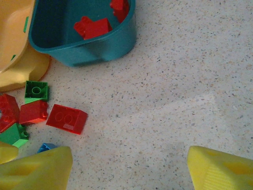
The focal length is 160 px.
Q1. distance from the green lego at x=36, y=90 to the red lego at x=66, y=118? In millimeters, please.
A1. 87

Q2. Give your best guess for how wide the red lego at x=66, y=118 is. In millimeters, please.
A2. 31

Q3. How long is the red lego at x=66, y=118 please? In millimeters, please.
A3. 52

Q4. Please identify which of the green lego at x=36, y=90 and the red lego at x=66, y=118 is nearest the camera.
A4. red lego

